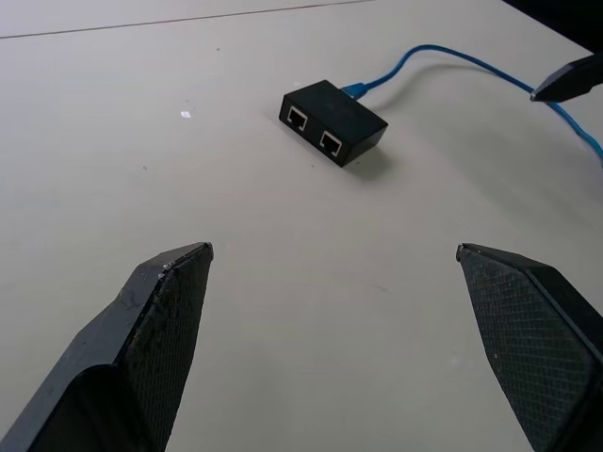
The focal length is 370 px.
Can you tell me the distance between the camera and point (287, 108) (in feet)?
0.776

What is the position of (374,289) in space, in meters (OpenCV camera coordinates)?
(0.035, 0.029, 0.174)

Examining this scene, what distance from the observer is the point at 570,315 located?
6.3 centimetres

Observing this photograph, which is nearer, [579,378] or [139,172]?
[579,378]

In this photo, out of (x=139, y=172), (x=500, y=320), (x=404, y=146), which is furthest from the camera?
(x=404, y=146)

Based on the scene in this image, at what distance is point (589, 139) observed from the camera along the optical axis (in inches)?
13.52

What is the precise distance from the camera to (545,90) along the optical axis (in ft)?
0.760

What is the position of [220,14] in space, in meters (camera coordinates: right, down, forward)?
(-0.068, -0.183, 0.313)

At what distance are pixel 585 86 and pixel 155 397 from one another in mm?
290

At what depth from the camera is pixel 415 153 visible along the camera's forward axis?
0.266m

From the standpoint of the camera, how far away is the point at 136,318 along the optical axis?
6.2cm

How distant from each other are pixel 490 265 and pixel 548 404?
3.2cm

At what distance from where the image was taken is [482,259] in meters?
0.091

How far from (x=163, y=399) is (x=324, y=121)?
0.615 feet

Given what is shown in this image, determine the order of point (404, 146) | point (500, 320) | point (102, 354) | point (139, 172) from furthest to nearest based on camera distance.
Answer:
point (404, 146) > point (139, 172) > point (500, 320) > point (102, 354)

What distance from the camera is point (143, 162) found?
18.9 cm

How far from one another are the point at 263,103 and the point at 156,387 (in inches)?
8.66

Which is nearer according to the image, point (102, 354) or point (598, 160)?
point (102, 354)

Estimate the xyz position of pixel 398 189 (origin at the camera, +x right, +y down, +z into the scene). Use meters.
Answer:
(0.062, -0.024, 0.237)

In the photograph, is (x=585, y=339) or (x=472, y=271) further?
(x=472, y=271)

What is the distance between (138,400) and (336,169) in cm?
19.1

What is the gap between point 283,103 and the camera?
0.778 feet

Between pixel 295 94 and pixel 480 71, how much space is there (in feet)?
0.812
